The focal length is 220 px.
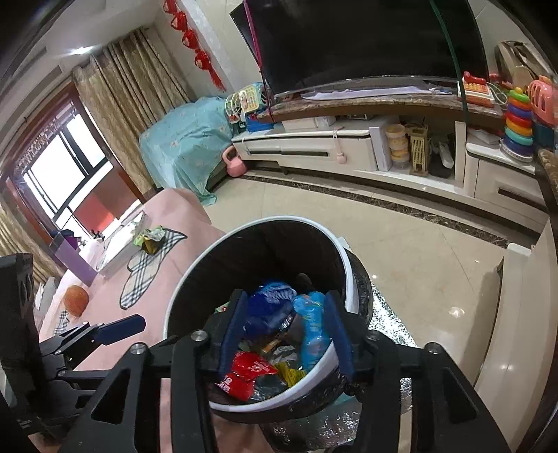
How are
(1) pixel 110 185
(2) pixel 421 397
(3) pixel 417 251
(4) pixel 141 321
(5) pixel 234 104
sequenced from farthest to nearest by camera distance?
(1) pixel 110 185 > (5) pixel 234 104 > (3) pixel 417 251 > (4) pixel 141 321 > (2) pixel 421 397

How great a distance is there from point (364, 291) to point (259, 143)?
1.36m

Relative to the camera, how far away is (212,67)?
4.331 feet

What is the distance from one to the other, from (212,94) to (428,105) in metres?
1.92

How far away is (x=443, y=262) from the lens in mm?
589

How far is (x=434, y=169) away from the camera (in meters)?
0.71

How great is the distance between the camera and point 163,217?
488mm

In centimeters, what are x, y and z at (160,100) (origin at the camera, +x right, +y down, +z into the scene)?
(-141.1, -160.0, 178.7)

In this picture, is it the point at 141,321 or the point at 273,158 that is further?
the point at 273,158

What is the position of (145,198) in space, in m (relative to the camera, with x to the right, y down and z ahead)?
(-1.613, -0.483, 2.107)

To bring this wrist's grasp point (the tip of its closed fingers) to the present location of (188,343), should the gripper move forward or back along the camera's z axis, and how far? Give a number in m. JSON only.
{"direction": "back", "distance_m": 0.058}

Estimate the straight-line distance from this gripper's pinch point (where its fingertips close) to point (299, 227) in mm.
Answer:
105

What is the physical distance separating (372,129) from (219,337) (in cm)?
91.0

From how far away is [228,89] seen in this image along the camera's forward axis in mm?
1463

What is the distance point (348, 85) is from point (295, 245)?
96.7 centimetres

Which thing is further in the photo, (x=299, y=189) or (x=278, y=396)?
(x=299, y=189)

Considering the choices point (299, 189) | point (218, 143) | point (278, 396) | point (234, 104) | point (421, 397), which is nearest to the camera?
point (421, 397)

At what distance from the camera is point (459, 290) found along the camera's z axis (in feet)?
1.64

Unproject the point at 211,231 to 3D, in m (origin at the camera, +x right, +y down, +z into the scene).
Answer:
(-0.152, -0.017, 0.435)

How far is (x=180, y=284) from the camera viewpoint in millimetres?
232

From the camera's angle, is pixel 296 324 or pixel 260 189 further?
pixel 260 189

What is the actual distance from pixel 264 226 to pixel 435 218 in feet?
2.59

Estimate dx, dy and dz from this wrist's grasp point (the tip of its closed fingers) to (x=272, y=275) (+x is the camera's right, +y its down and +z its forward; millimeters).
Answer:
(-16, 13, 161)

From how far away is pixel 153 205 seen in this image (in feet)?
1.90

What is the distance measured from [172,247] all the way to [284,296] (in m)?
0.23

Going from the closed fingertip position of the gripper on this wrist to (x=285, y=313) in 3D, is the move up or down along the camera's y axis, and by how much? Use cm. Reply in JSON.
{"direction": "down", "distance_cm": 4.7}

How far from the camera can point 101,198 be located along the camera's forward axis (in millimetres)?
2686
